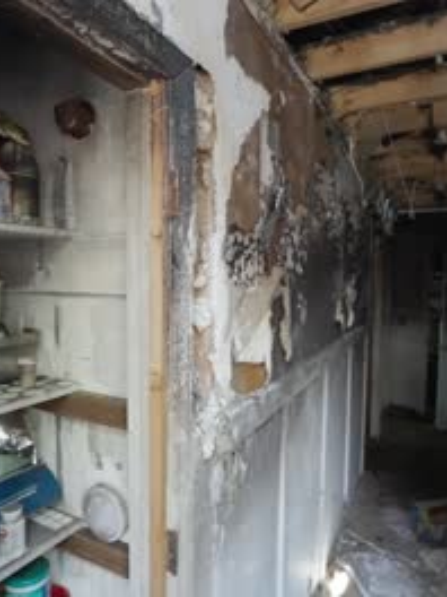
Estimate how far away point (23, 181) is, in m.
1.016
